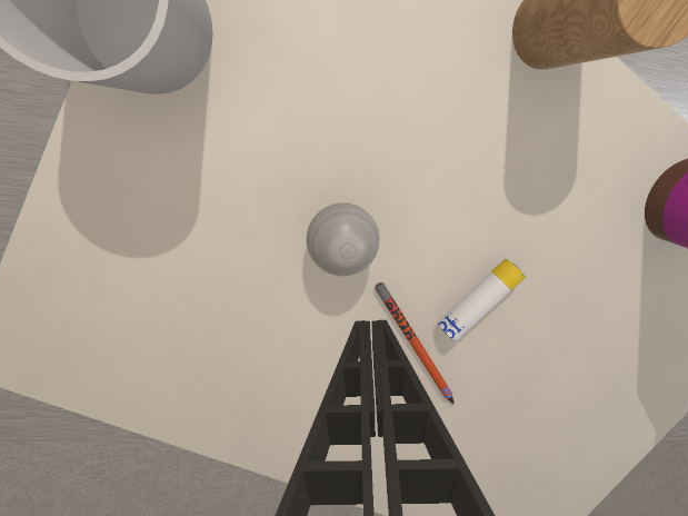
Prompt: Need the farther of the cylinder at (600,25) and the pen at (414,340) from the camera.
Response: pen

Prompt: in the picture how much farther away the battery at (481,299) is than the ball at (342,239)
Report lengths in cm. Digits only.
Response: 5.4

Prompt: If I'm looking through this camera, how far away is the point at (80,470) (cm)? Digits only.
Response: 137.3

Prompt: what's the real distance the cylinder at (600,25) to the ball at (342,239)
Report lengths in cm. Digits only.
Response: 14.8

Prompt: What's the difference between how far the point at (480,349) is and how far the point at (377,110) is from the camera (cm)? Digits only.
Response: 6.8

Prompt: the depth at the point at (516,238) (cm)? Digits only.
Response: 27.0

